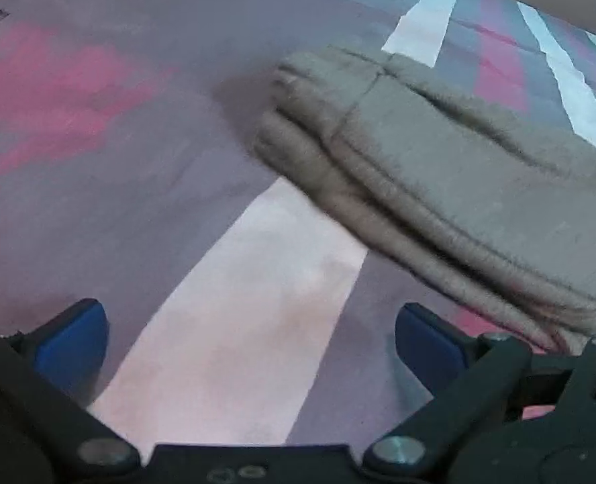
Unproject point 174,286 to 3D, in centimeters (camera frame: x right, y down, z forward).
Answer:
(-4.1, 1.5, 16.4)

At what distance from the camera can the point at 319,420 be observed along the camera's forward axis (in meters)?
0.140

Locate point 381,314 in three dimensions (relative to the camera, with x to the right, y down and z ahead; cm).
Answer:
(3.1, 2.7, 18.4)

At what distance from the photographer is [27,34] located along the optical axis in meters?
0.276

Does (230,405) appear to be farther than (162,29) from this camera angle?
No

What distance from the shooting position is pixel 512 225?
0.226 metres

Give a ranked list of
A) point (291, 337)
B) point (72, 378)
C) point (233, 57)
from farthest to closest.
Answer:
point (233, 57) > point (291, 337) > point (72, 378)

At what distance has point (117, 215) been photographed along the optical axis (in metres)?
0.181

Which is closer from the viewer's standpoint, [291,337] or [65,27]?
[291,337]

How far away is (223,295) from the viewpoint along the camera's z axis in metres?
0.167

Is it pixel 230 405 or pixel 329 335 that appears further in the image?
pixel 329 335

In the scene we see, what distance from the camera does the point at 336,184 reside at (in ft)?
0.718

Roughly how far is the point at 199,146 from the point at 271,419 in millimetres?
141

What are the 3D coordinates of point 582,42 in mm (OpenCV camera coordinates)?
(619, -401, 879)

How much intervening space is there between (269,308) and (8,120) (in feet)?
0.514

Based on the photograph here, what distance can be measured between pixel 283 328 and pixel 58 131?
0.142 metres

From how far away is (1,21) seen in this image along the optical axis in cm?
28.0

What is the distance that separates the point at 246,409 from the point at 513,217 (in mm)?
167

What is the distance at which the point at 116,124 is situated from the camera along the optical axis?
8.98 inches

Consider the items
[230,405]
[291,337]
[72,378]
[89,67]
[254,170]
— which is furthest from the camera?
[89,67]

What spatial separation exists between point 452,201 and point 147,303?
0.445 ft

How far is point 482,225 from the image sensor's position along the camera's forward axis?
21.5 cm

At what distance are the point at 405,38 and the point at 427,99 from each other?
0.252m
